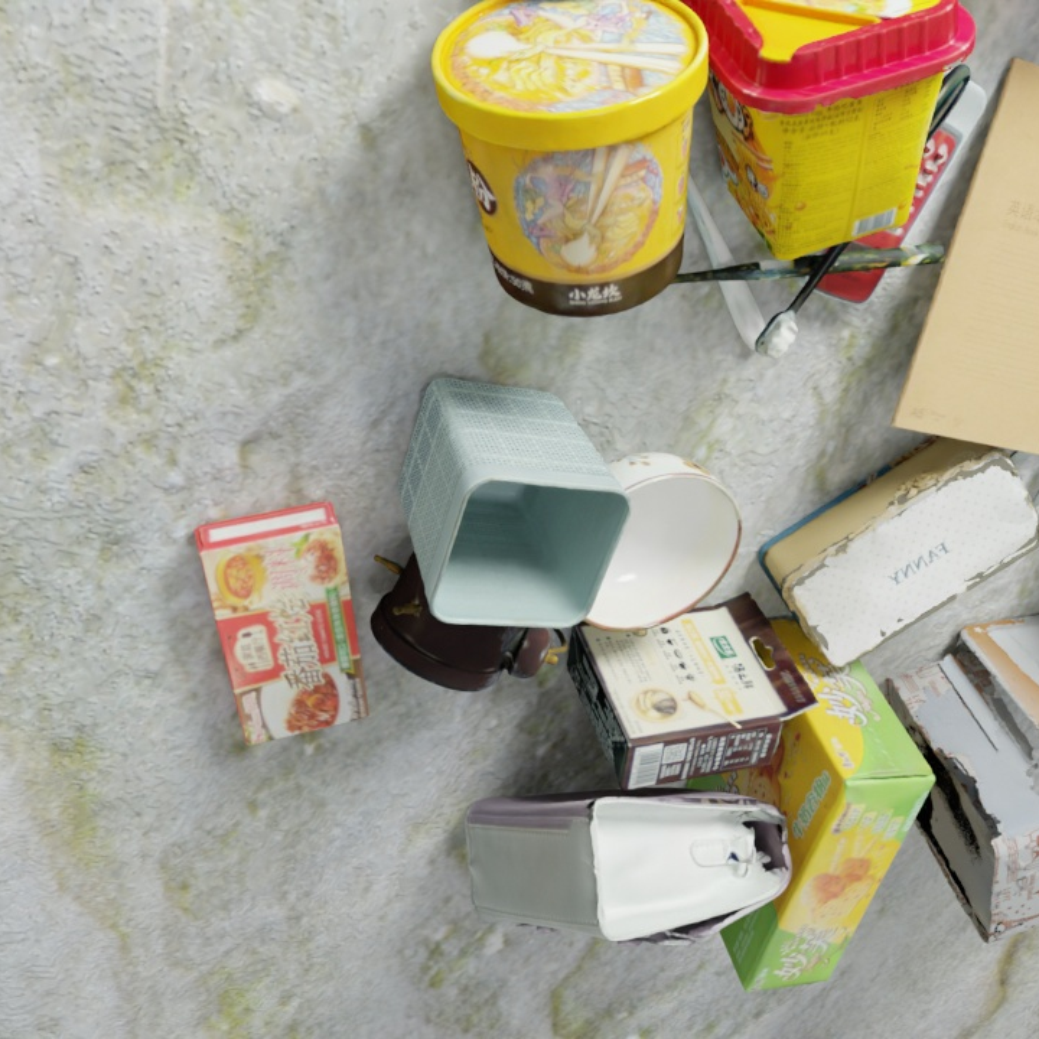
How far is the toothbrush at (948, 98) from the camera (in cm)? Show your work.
Edge pixels: (969, 70), (763, 355)
Physical span parallel to the image plane ≈ 18.5 cm
Span in pixels = √((969 − 763)² + (355 − 70)²) = 352 px
Focal length ≈ 1320 px
Distance = focal length × physical span ÷ span in pixels = 1320 × 18.5 ÷ 352 = 69.4 cm
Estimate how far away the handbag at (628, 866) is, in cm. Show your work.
Edge pixels: (466, 864), (792, 866)
Physical span parallel to the image plane ≈ 21.2 cm
Span in pixels = √((792 − 466)² + (866 − 864)²) = 326 px
Distance = focal length × physical span ÷ span in pixels = 1320 × 21.2 ÷ 326 = 85.8 cm
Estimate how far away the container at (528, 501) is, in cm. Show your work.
Edge pixels: (514, 387), (514, 627)
Physical span parallel to the image plane ≈ 12.7 cm
Span in pixels = 627 − 387 = 240 px
Distance = focal length × physical span ÷ span in pixels = 1320 × 12.7 ÷ 240 = 69.8 cm
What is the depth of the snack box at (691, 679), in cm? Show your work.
Edge pixels: (589, 711), (800, 671)
Physical span parallel to the image plane ≈ 13.6 cm
Span in pixels = √((800 − 589)² + (711 − 671)²) = 215 px
Distance = focal length × physical span ÷ span in pixels = 1320 × 13.6 ÷ 215 = 83.5 cm
